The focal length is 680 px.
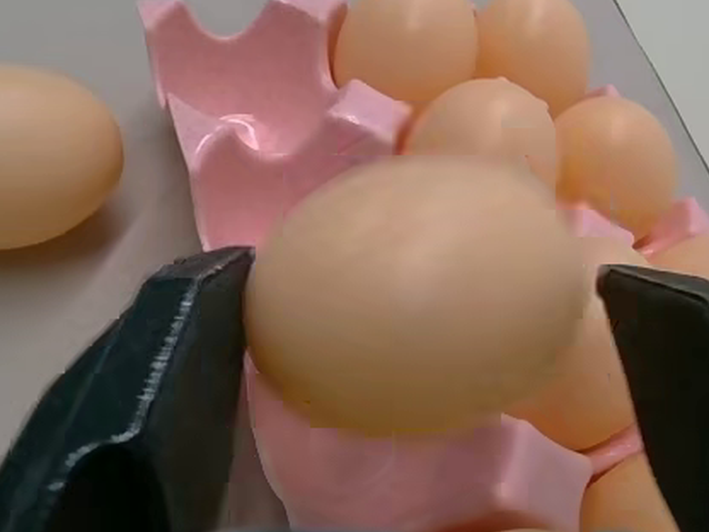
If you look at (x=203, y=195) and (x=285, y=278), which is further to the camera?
(x=203, y=195)

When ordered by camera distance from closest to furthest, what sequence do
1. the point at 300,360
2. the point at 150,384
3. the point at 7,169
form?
the point at 150,384, the point at 300,360, the point at 7,169

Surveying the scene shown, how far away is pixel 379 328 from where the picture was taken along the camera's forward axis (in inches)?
3.15

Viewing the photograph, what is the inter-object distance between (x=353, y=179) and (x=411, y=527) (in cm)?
6.2

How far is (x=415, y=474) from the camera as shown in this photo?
0.391ft

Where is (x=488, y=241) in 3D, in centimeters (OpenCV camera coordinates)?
(1.7, -0.3, 8.4)

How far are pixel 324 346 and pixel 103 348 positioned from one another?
0.026 m

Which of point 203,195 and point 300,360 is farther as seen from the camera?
point 203,195

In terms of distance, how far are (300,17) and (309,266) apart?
0.116 meters

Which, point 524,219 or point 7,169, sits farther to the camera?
point 7,169

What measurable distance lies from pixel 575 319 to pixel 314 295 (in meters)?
0.036

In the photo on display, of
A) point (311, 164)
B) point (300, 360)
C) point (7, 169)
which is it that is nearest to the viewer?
point (300, 360)

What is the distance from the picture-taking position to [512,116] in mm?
161

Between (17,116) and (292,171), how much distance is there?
0.194 ft

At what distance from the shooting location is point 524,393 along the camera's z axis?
0.090 m

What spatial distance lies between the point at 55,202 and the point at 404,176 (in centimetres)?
7.9

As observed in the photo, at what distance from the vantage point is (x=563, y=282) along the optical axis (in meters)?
0.087

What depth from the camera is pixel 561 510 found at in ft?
0.410

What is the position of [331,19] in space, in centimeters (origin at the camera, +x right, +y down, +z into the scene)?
(-0.6, -6.8, 18.3)

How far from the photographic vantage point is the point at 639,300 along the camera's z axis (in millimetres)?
91

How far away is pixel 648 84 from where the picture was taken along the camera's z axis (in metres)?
0.277

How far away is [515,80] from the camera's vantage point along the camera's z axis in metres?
0.197

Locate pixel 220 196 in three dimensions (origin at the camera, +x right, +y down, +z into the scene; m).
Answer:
(-0.029, -0.015, 0.148)
